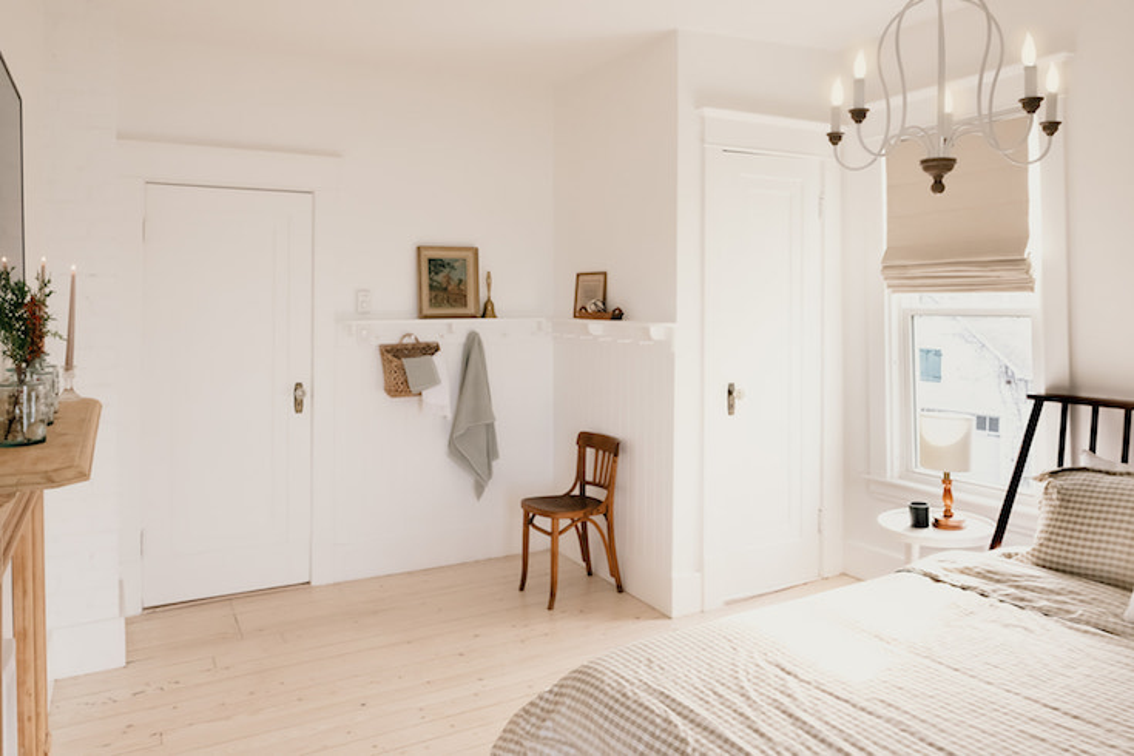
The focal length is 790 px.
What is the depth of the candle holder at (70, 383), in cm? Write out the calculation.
Edge pixels: (66, 362), (74, 400)
Actual size ≈ 9.6 cm
Apparent size = √((74 - 66)² + (400 - 362)²) = 39 px
Depth = focal length × actual size / apparent size = 790 × 9.6 / 39 = 194.5 cm
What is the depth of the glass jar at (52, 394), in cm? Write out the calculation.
Edge pixels: (46, 357), (46, 423)
Actual size ≈ 12.5 cm
Apparent size = 423 - 357 = 66 px
Depth = focal length × actual size / apparent size = 790 × 12.5 / 66 = 149.6 cm
